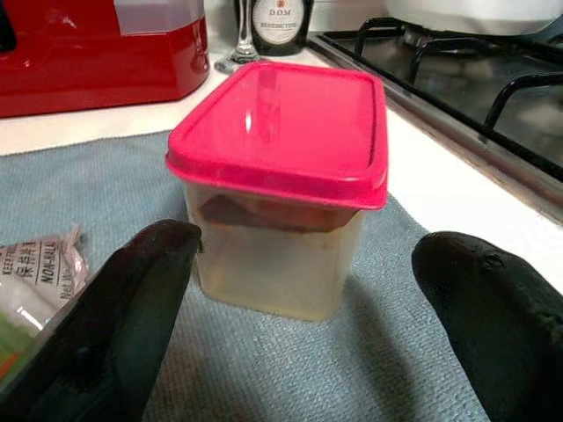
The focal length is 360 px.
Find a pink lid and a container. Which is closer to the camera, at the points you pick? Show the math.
Pink lid: pixel (310, 113), depth ~ 12.6 cm
Container: pixel (280, 167), depth ~ 9.4 cm
Compare the depths: 9.4 < 12.6
Closer: container
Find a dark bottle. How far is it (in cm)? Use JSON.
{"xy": [280, 21], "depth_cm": 38.9}
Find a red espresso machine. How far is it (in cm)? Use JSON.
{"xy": [73, 54], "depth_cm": 25.3}
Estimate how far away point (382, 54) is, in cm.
39.8
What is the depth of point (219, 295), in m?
0.132
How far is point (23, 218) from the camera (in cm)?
16.7
